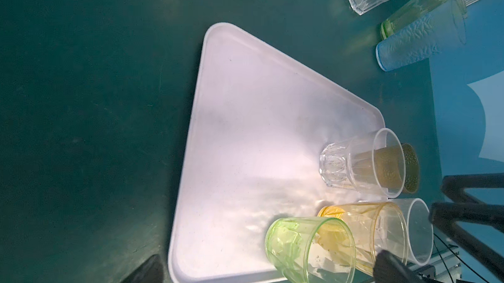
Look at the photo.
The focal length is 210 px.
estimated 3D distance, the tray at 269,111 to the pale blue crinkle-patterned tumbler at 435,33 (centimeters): 36
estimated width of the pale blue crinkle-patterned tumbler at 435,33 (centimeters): 7
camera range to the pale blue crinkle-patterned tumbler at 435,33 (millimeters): 382
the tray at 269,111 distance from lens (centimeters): 27
